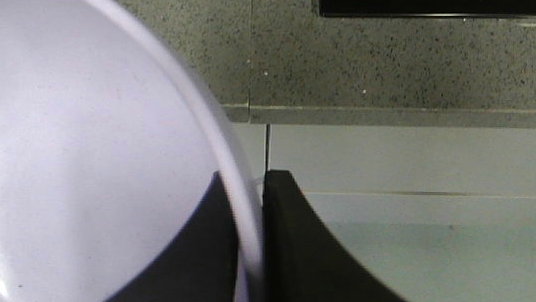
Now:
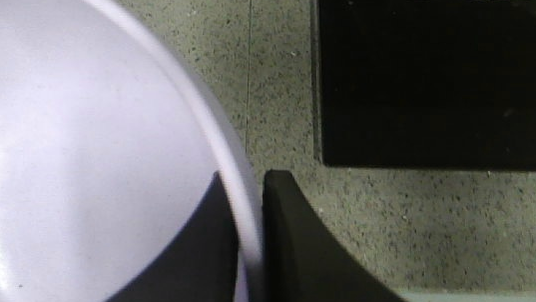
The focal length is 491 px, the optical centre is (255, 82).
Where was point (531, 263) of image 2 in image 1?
[499, 88]
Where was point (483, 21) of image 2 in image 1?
out of view
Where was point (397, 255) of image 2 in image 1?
[383, 83]
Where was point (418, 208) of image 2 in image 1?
[402, 47]
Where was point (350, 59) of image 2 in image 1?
out of view
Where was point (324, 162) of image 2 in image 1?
[321, 13]
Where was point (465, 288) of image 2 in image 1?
[441, 107]
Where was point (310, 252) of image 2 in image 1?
on the gripper
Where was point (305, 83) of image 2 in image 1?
out of view
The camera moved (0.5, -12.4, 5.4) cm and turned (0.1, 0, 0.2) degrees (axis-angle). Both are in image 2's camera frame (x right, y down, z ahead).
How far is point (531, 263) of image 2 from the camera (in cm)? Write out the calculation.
In image 1: (499, 88)
Lens distortion: small
Without the rotation = (499, 88) rotated by (-0.1, 0, -0.2) degrees = (499, 88)
Parallax in y = 88 - 263 = -175 px
Pixels from centre = 88 - 82 = 6 px
Depth = (focal length * move down - pixels from centre * move ahead) / parallax = (491 * (-12.4) - 6 * 5.4) / (-175) = (-6088.4 - 32.4) / (-175) = -6120.8 / (-175) = 35.0 cm
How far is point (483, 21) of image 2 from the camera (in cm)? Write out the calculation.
In image 1: out of view, so can't triangulate
Estimated depth: about 42.9 cm
